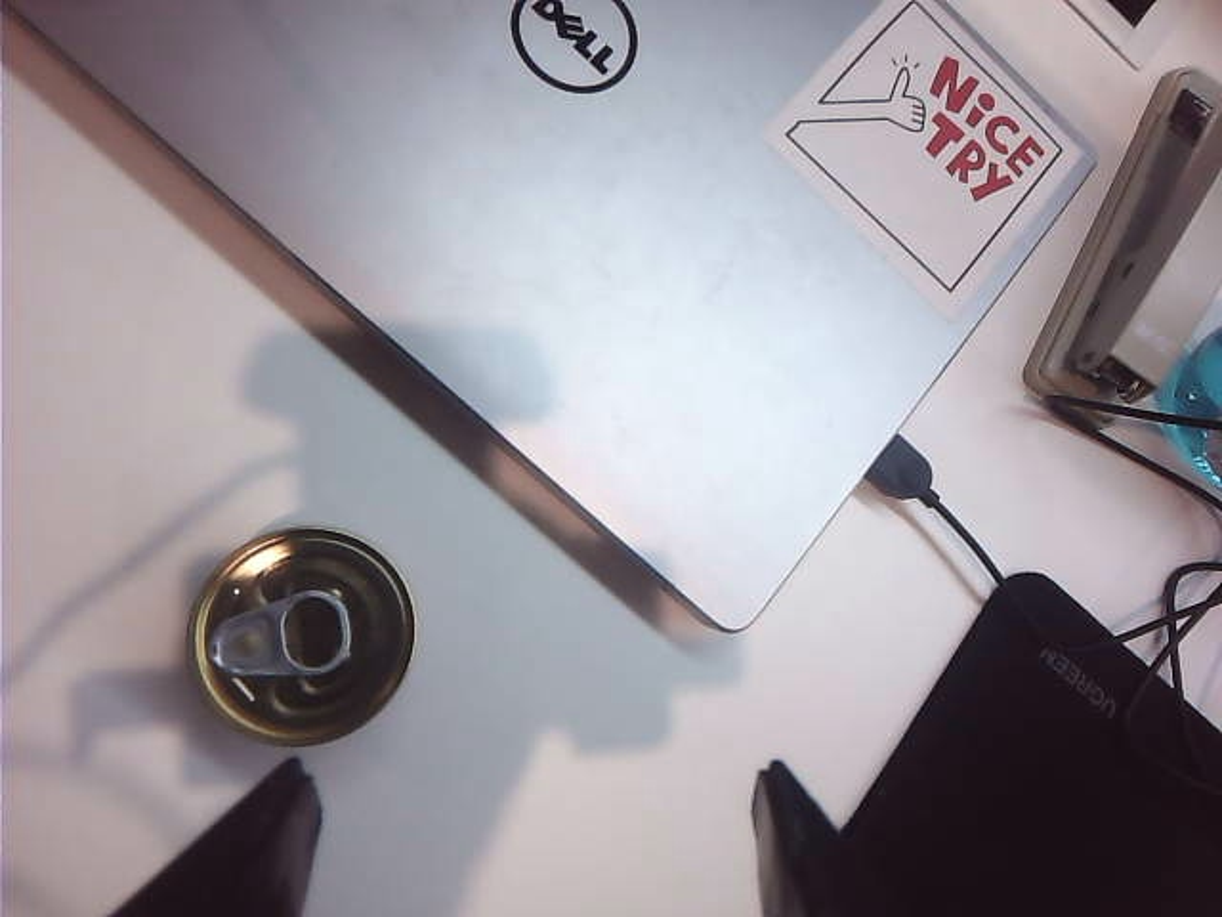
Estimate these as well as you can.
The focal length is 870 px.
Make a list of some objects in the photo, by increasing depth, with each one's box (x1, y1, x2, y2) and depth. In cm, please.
gold tin can: [189, 527, 416, 745]; 22.0 cm
silver laptop: [10, 0, 985, 629]; 26.5 cm
black USB cable: [865, 434, 1004, 586]; 28.8 cm
black USB cable: [1043, 395, 1222, 512]; 32.1 cm

